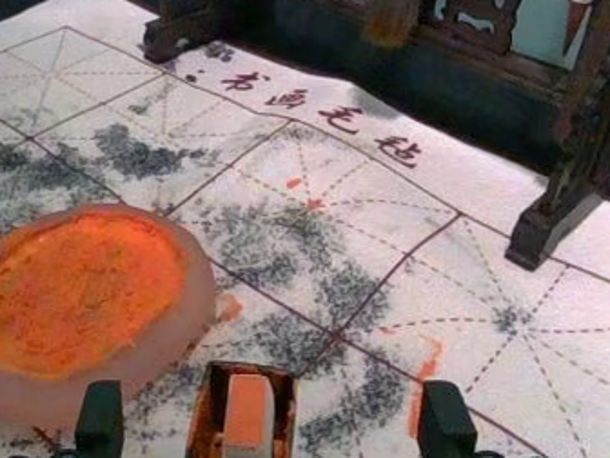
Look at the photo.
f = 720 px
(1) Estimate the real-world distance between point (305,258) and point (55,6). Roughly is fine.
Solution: 0.31 m
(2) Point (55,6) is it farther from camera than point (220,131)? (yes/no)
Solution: yes
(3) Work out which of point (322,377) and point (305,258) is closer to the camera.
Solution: point (322,377)
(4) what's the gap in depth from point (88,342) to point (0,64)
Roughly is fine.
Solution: 0.18 m
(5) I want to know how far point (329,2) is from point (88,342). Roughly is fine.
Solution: 0.23 m
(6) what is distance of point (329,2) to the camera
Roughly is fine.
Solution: 0.38 m
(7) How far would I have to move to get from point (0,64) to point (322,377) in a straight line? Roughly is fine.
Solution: 0.30 m
